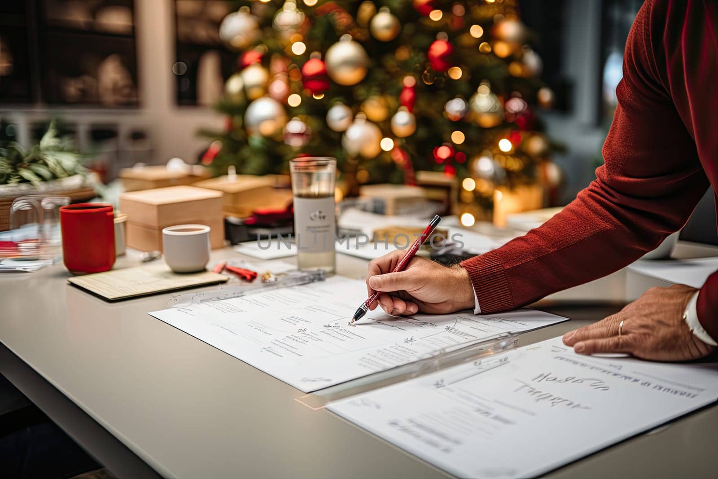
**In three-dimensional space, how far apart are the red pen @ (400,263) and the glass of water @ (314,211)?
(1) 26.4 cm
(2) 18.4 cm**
2

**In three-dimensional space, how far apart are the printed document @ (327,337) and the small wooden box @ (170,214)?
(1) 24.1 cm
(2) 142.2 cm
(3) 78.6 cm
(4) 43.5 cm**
4

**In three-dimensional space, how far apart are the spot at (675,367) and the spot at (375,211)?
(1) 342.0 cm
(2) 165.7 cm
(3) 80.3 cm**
3

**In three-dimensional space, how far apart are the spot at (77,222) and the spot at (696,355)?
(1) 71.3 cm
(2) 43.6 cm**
1

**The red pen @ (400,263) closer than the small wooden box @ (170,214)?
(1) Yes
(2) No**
1

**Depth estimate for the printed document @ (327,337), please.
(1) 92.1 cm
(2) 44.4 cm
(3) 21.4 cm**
1

